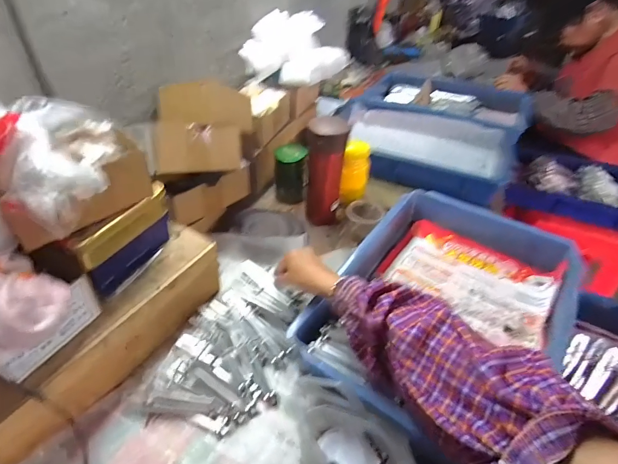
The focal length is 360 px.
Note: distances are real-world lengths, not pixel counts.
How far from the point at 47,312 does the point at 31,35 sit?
317 millimetres

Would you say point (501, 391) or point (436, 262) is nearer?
point (501, 391)

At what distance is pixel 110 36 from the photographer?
491 mm

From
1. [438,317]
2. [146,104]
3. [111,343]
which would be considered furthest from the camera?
[146,104]

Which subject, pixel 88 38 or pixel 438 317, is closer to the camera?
pixel 438 317

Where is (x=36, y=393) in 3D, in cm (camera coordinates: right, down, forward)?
(-28.0, 16.6, 34.9)

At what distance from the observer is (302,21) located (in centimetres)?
87.5

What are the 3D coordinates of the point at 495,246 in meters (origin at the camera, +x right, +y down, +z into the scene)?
(0.335, 0.027, 0.690)

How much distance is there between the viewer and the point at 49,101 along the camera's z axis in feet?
1.323

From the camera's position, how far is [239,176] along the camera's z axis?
2.076ft

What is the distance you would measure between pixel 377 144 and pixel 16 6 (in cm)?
84.9

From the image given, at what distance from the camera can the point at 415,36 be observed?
4.882 feet

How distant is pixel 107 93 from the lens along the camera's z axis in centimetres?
50.9

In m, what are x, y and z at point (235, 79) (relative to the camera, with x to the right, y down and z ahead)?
(-0.166, -0.340, 0.795)

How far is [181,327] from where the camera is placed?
1.748 feet

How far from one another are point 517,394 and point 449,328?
7.5 centimetres

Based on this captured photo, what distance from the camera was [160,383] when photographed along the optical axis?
1.473 ft

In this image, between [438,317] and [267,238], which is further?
[267,238]

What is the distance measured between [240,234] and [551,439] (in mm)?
532

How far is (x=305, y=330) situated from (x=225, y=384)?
12.6 centimetres

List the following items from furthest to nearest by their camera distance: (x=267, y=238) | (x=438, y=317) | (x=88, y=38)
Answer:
(x=267, y=238)
(x=88, y=38)
(x=438, y=317)

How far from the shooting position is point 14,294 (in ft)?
1.021

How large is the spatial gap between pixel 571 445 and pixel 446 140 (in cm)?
82.7
